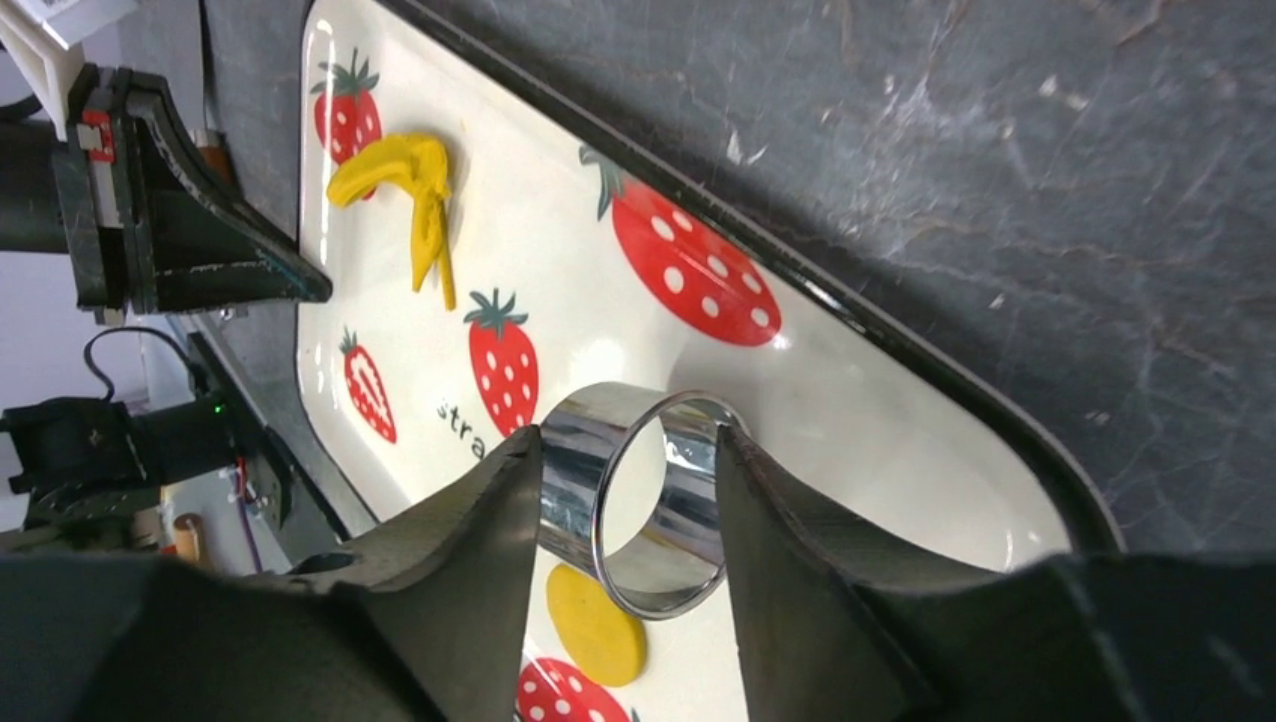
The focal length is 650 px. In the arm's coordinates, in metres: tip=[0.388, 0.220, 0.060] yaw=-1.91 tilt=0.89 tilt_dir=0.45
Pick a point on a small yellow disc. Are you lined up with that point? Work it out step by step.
Small yellow disc: pixel (599, 632)
Spot straight below the gripper: (629, 438)
Gap right in the picture: about -0.060 m
Gap up in the picture: about -0.118 m
Picture right, in the arm's axes = (cos(yaw), sin(yaw)) = (cos(-1.91), sin(-1.91)) = (-0.333, -0.943)
Picture up, in the arm's axes = (-sin(yaw), cos(yaw)) = (0.943, -0.333)
Move = gap right * picture right + gap up * picture up = -0.060 * (-0.333, -0.943) + (-0.118) * (0.943, -0.333) = (-0.091, 0.096) m
Goal = tip + move = (0.388, 0.220) + (-0.091, 0.096) = (0.297, 0.316) m
Distance to move = sqrt((-0.091)^2 + 0.096^2) = 0.132 m
Lined up (within 0.02 m)? 0.132 >= 0.02, so no
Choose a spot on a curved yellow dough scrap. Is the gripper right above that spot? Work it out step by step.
Curved yellow dough scrap: pixel (401, 158)
Spot straight below the gripper: (629, 438)
Gap right in the picture: about -0.159 m
Gap up in the picture: about 0.062 m
Picture right, in the arm's axes = (cos(yaw), sin(yaw)) = (cos(-1.91), sin(-1.91)) = (-0.333, -0.943)
Picture up, in the arm's axes = (-sin(yaw), cos(yaw)) = (0.943, -0.333)
Move = gap right * picture right + gap up * picture up = -0.159 * (-0.333, -0.943) + 0.062 * (0.943, -0.333) = (0.111, 0.129) m
Goal = tip + move = (0.388, 0.220) + (0.111, 0.129) = (0.499, 0.349) m
Distance to move = sqrt(0.111^2 + 0.129^2) = 0.170 m
Lined up (within 0.02 m)? 0.170 >= 0.02, so no
